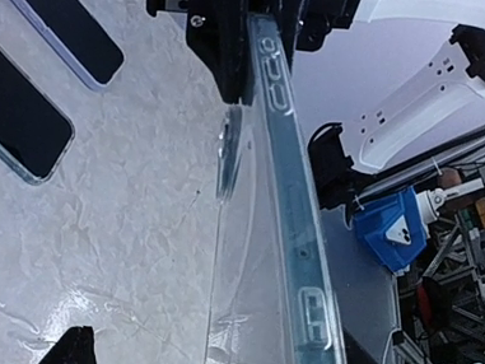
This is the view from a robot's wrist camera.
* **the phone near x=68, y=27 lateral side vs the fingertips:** Left.
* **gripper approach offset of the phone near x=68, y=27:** 0.366 meters.
